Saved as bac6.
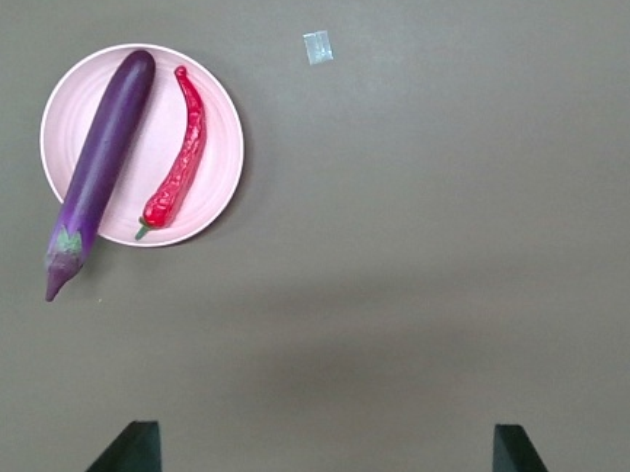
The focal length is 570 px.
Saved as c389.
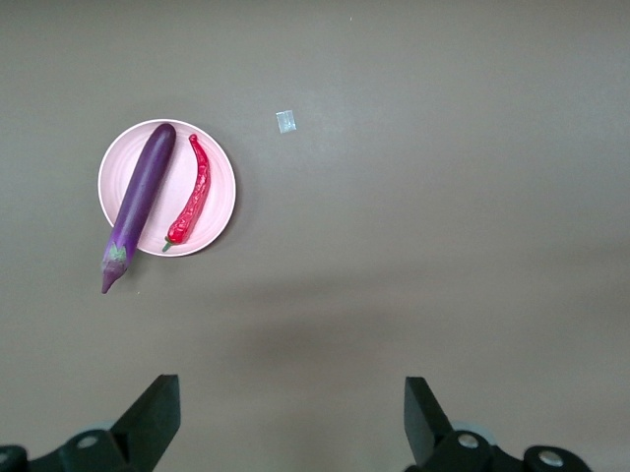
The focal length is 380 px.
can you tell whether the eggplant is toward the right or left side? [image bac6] Left
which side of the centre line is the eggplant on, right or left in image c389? Left
